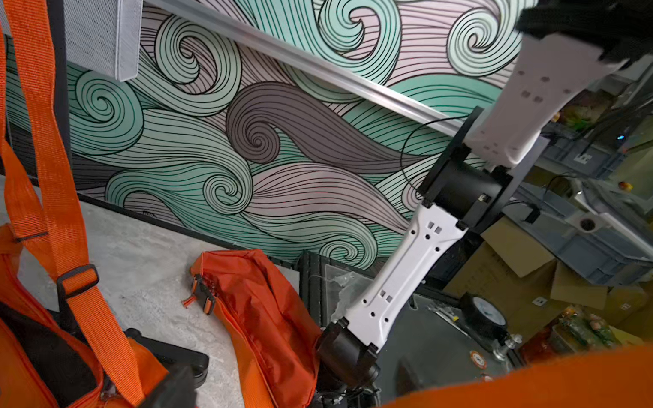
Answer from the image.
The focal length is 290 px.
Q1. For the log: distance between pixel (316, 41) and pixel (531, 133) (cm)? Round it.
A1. Just about 38 centimeters.

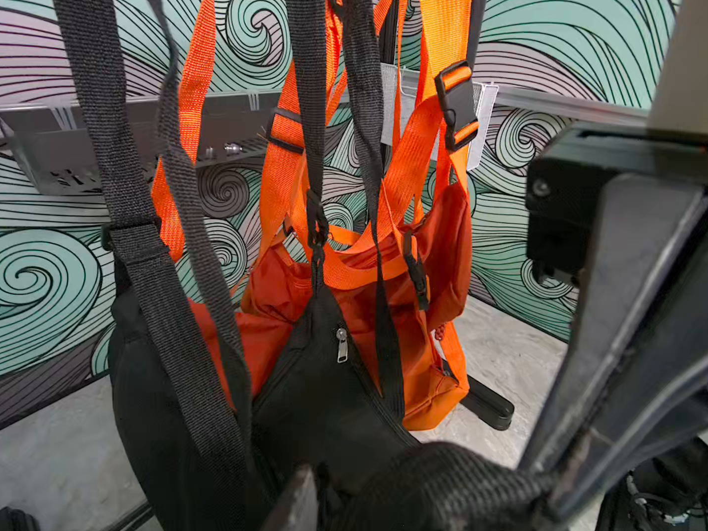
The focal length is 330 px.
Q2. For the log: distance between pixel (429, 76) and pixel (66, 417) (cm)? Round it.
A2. Just about 68 centimeters.

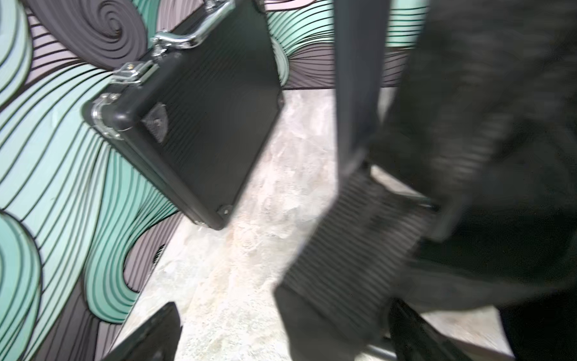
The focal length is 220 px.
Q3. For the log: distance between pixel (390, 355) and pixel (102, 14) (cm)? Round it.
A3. Just about 51 centimeters.

